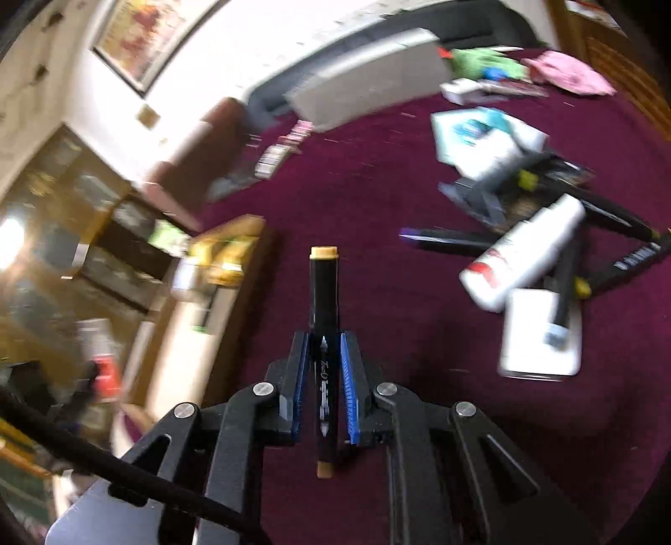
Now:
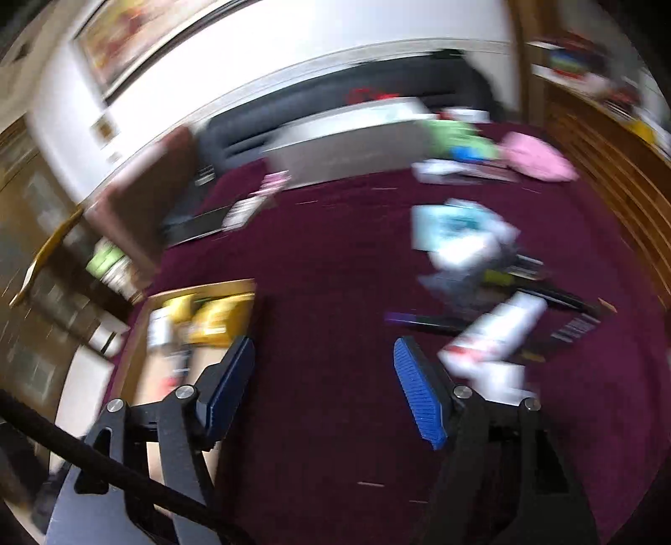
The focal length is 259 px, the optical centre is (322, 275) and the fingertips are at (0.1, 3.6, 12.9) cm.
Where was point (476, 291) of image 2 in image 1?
[512, 202]
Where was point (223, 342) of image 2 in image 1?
[239, 278]
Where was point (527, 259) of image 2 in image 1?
[566, 164]
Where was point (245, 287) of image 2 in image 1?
[258, 224]
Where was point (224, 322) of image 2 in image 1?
[239, 259]
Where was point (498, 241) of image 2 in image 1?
[515, 141]
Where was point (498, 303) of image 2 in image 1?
[535, 213]
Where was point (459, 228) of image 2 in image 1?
[477, 135]
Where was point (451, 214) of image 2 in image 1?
[464, 120]
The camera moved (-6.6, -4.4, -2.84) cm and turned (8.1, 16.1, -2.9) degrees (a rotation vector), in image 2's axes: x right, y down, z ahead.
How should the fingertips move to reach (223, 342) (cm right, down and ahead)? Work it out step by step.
In image 1: (239, 278)
Lens distortion: small
With the camera's turn undone = (239, 278) rotated by (-8.1, -16.1, 2.9) degrees = (145, 311)
Parallax in x = 145 - 223 = -78 px
Pixels from centre = 145 - 322 = -177 px
Depth = (focal length * move right - pixels from centre * move ahead) / parallax = (259 * (-6.6) - (-177) * (-2.84)) / (-78) = (-1709.4 - 502.68) / (-78) = -2212.08 / (-78) = 28.4 cm
Right of the camera: about -11.7 cm
Down from the camera: about 7.9 cm
From the fingertips = (right, down, depth) - fingertips = (-11.7, 7.9, 28.4) - (0.1, 3.6, 12.9) = (-11.8, 4.3, 15.5) cm
Between the fingers? no
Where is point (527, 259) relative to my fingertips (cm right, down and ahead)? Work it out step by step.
In image 1: (566, 164)
Lens distortion: too large to triangulate
Depth by eye: about 21.7 cm
Right of the camera: about 22.4 cm
Down from the camera: about -1.7 cm
From the fingertips = (right, down, depth) - fingertips = (22.4, -1.7, 21.7) - (0.1, 3.6, 12.9) = (22.3, -5.3, 8.8) cm
Between the fingers? no
